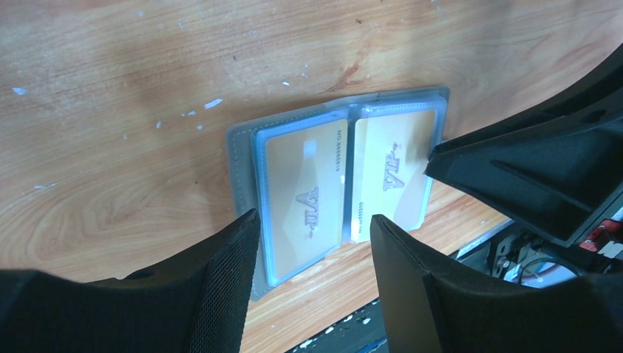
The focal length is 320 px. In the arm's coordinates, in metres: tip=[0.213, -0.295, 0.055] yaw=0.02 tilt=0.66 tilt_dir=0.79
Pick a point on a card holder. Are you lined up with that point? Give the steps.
Card holder: pixel (299, 150)
Spot straight below the gripper: (296, 199)
Gap right in the picture ≈ 0.003 m
Gap up in the picture ≈ 0.027 m
Picture right, in the arm's axes = (cos(yaw), sin(yaw)) = (cos(0.02), sin(0.02)) = (1.000, 0.020)
Picture up, in the arm's axes = (-sin(yaw), cos(yaw)) = (-0.020, 1.000)
Move = gap right × picture right + gap up × picture up = 0.003 × (1.000, 0.020) + 0.027 × (-0.020, 1.000) = (0.002, 0.027) m
Target = tip + move = (0.213, -0.295) + (0.002, 0.027) = (0.215, -0.268) m
Length of the move = √(0.002² + 0.027²) = 0.027 m
Lined up (within 0.02 m)? 0.027 ≥ 0.02, so no
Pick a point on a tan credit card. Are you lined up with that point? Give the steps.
Tan credit card: pixel (392, 136)
Spot straight below the gripper: (296, 199)
Gap right in the picture ≈ 0.066 m
Gap up in the picture ≈ 0.024 m
Picture right, in the arm's axes = (cos(yaw), sin(yaw)) = (cos(0.02), sin(0.02)) = (1.000, 0.020)
Picture up, in the arm's axes = (-sin(yaw), cos(yaw)) = (-0.020, 1.000)
Move = gap right × picture right + gap up × picture up = 0.066 × (1.000, 0.020) + 0.024 × (-0.020, 1.000) = (0.066, 0.025) m
Target = tip + move = (0.213, -0.295) + (0.066, 0.025) = (0.279, -0.270) m
Length of the move = √(0.066² + 0.025²) = 0.071 m
Lined up (within 0.02 m)? 0.071 ≥ 0.02, so no
